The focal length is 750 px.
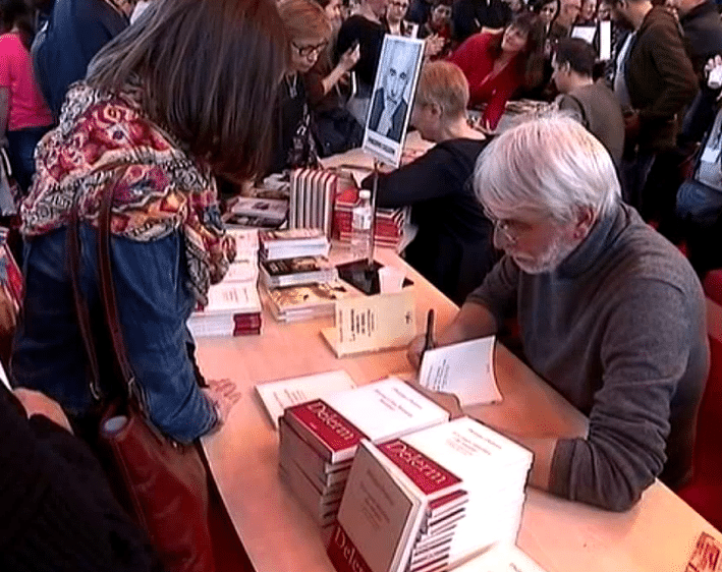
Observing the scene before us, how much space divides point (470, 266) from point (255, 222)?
2.47 feet

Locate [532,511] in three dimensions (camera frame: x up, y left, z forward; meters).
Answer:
(-0.36, -0.27, 1.18)

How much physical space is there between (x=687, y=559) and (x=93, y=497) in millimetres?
890

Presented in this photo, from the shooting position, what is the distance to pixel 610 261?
137 centimetres

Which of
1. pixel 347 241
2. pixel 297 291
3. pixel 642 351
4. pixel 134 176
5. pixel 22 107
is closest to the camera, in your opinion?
pixel 134 176

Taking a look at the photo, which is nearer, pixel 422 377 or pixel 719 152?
pixel 422 377

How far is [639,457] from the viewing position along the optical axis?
1167 mm

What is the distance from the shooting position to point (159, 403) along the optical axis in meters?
1.12

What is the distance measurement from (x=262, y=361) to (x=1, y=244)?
65 cm

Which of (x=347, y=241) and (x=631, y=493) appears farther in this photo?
(x=347, y=241)

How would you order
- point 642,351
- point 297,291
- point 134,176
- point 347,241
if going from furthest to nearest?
point 347,241
point 297,291
point 642,351
point 134,176

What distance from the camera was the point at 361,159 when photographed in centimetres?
317

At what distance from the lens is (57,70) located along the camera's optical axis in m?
2.45

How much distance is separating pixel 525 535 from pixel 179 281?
2.12ft

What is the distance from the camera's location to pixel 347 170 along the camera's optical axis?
284 cm

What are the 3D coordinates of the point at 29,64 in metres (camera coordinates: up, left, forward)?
(0.91, 1.37, 3.08)

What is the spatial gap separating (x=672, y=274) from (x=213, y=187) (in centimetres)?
78

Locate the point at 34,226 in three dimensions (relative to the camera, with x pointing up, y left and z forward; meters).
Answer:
(0.08, 0.46, 1.06)

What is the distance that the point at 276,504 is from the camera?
1.16 m

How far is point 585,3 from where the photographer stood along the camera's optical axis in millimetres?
5793

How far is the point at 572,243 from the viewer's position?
1374 millimetres

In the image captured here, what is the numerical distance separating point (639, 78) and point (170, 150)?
12.4ft

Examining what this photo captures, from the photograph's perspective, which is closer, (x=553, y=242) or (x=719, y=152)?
(x=553, y=242)
